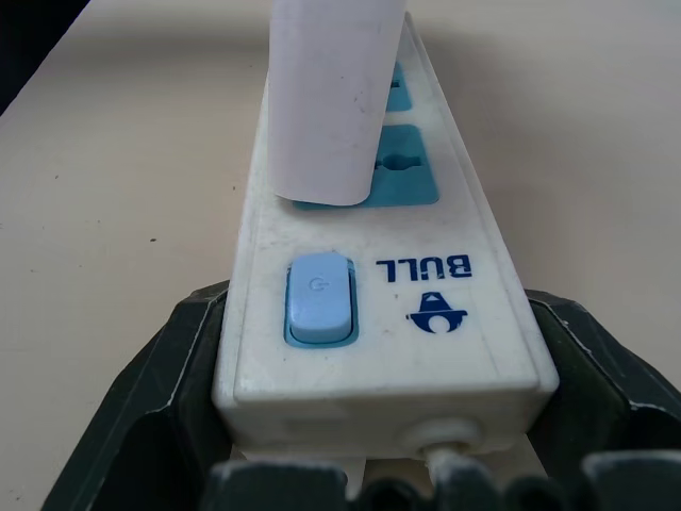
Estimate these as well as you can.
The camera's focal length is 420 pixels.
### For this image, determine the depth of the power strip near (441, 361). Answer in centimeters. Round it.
7 centimeters.

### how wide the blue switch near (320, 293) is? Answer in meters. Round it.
0.01 meters.

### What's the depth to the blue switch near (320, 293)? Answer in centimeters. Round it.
7 centimeters.

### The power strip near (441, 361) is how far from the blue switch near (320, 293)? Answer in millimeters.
23 millimeters.

